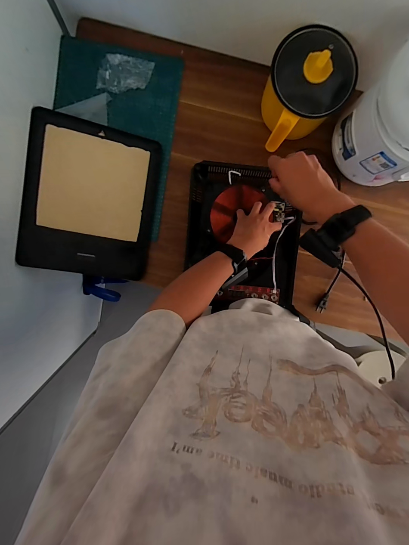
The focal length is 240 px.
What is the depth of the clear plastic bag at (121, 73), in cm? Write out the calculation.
Endpoints: (97, 73), (152, 73)
True span ≈ 13.2 cm
Span in pixels = 152 - 97 = 55 px
Distance = focal length * true span / span in pixels = 240 * 13.2 / 55 = 57.6 cm
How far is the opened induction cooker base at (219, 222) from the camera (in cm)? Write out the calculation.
Endpoints: (215, 161), (215, 312)
True span ≈ 37.8 cm
Span in pixels = 312 - 161 = 151 px
Distance = focal length * true span / span in pixels = 240 * 37.8 / 151 = 60.1 cm
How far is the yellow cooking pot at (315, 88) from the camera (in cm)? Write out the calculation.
Endpoints: (308, 25), (273, 152)
True span ≈ 29.2 cm
Span in pixels = sqrt((308 - 273)^2 + (152 - 25)^2) = 132 px
Distance = focal length * true span / span in pixels = 240 * 29.2 / 132 = 53.1 cm
